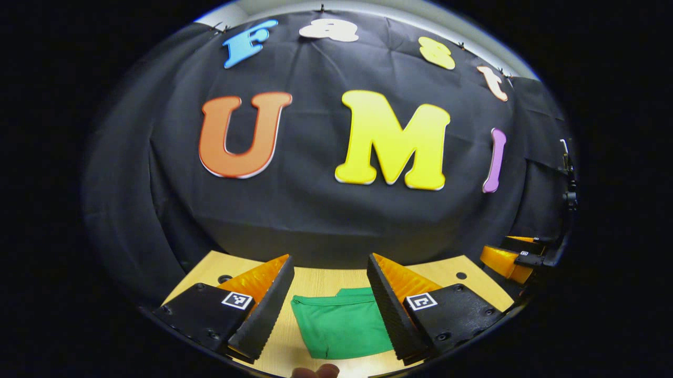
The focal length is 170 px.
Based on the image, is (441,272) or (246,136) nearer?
(246,136)

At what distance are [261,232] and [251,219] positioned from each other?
53mm

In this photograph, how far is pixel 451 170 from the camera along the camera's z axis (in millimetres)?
437

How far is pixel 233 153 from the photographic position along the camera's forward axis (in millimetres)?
394

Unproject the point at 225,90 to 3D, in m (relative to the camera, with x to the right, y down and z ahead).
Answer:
(-0.350, -0.369, 0.356)

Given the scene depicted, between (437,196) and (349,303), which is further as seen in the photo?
(437,196)

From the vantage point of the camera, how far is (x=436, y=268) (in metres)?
0.504

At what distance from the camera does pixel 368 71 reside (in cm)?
36.7

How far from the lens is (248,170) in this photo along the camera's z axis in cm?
40.5

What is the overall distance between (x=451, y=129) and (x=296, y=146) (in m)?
0.476

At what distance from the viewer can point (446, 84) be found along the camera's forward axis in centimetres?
37.4

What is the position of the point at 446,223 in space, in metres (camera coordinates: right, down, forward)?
(0.380, 0.125, 0.470)

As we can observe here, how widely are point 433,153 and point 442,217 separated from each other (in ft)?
0.780

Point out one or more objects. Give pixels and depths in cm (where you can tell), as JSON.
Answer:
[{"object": "green shirt", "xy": [342, 325]}, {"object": "table", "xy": [316, 276], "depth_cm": 46.5}]

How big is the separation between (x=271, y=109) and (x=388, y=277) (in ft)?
1.552

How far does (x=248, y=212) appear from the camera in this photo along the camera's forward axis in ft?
1.401

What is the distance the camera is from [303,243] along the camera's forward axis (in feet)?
1.512

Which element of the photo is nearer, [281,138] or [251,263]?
[281,138]
